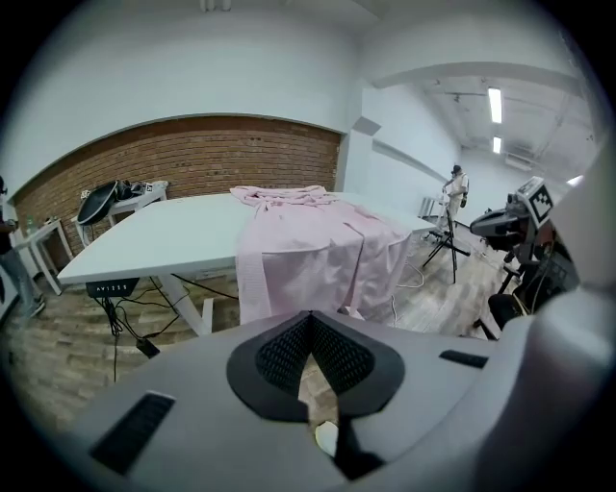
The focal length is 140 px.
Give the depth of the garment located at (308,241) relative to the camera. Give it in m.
0.256 m
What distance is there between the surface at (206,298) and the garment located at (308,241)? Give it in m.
1.101 m
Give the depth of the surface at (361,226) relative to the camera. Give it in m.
0.350 m
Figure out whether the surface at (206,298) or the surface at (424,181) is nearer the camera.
the surface at (206,298)
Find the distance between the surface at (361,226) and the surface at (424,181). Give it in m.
4.273 m
